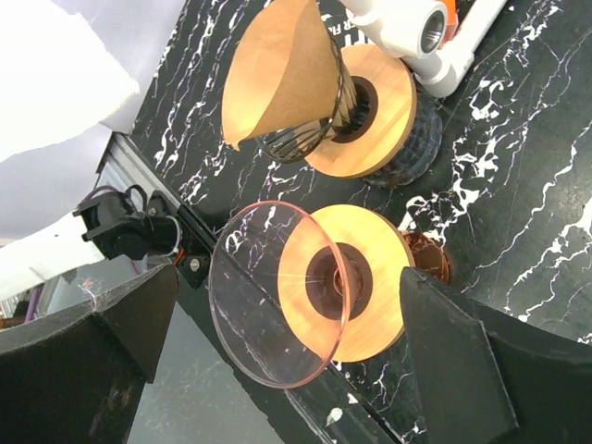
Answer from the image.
The white filter at pixel (15, 74) appears at a camera distance of 21.4 centimeters.
Pixel (39, 324) lies at roughly 9.1 centimeters from the camera.
Pixel (476, 221) appears at a camera distance of 38.3 centimeters.
The dripper at pixel (311, 288) appears at a camera distance of 32.4 centimeters.
Between pixel (478, 294) and pixel (517, 411), the one lying at greater depth is pixel (478, 294).
